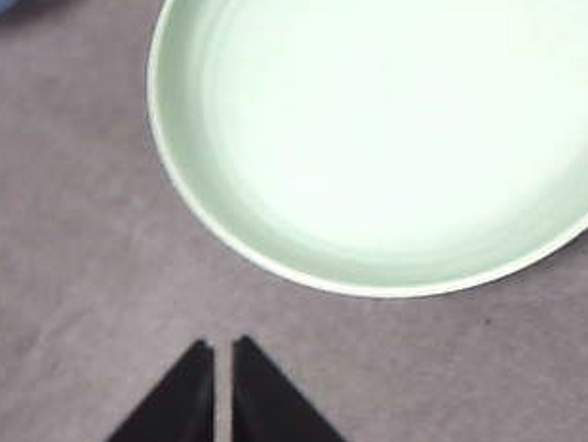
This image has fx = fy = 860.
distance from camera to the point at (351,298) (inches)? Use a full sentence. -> The point at (351,298) is at a depth of 13.3in.
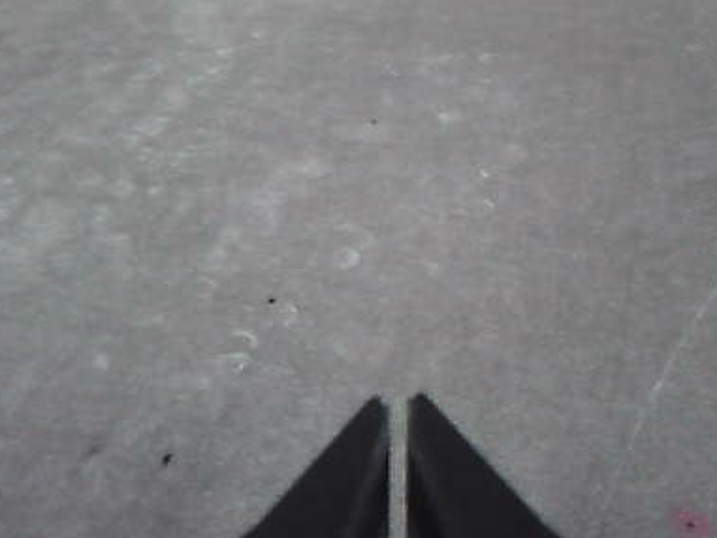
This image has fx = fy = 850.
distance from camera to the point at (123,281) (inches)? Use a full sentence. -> The point at (123,281) is at a depth of 13.9in.
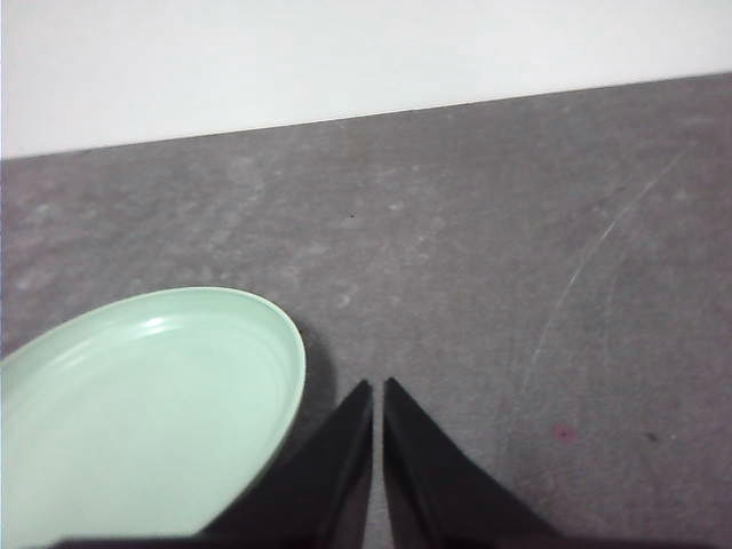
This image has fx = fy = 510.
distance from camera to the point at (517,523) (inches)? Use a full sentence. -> The point at (517,523) is at a depth of 2.7in.
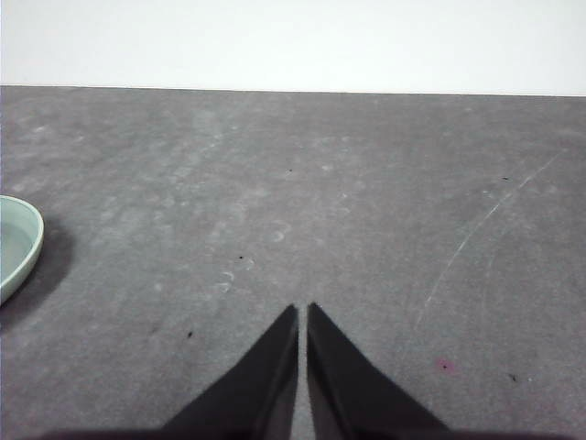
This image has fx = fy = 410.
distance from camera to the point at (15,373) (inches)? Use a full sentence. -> The point at (15,373) is at a depth of 9.7in.
